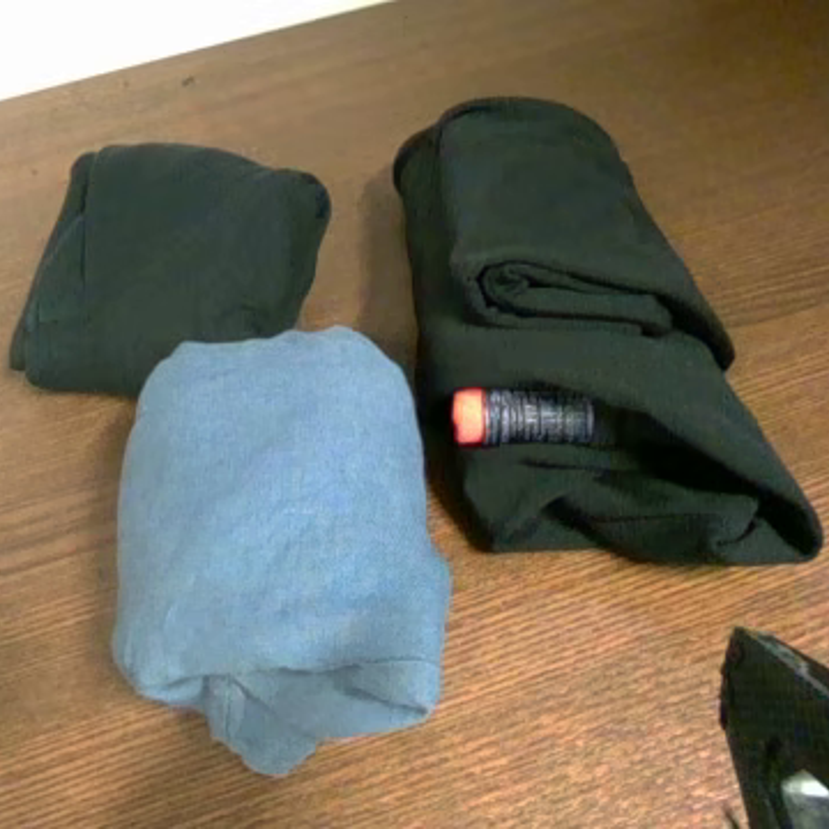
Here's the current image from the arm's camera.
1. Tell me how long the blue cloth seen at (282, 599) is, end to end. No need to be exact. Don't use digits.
One hundred twenty-six millimetres
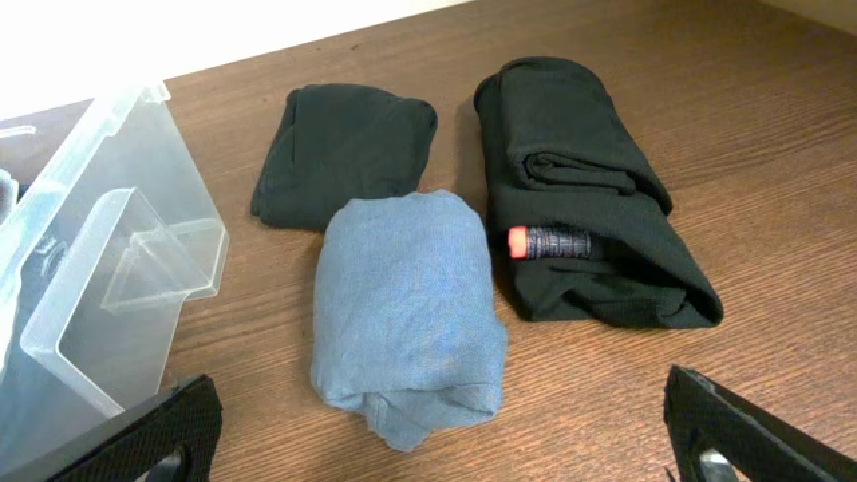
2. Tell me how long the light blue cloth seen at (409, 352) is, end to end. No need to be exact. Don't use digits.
One hundred twenty-eight millimetres
